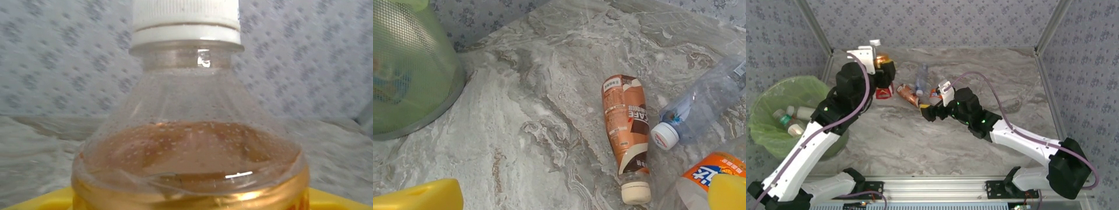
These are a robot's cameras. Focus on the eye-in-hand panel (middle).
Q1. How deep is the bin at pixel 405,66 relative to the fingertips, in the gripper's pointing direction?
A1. 27.9 cm

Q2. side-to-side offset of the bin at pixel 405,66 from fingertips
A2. Left: 25.6 cm

